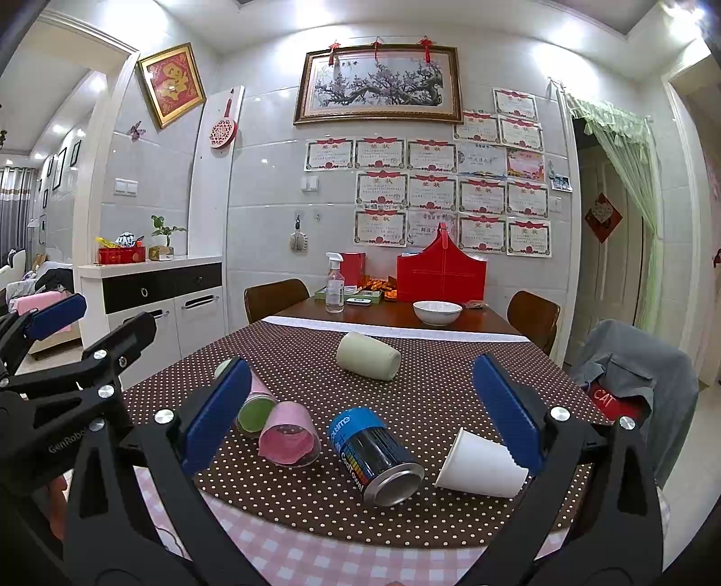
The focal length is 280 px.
| lens-to-spray bottle seen at <335, 288> distance | 102.3 cm |
| Distance (the pink cup seen at <290, 435>, the red bag seen at <439, 274>) | 106.2 cm |
| the pink cup seen at <290, 435> z distance from camera | 27.5 cm |
| distance from camera to the spot at <553, 111> | 116.6 cm |
| the blue can seen at <373, 455> compared to the pale green cup seen at <367, 363>, nearer | The blue can |
| distance camera to the spot at <378, 249> | 146.5 cm |
| depth of the white paper cup seen at <479, 464> | 20.8 cm |
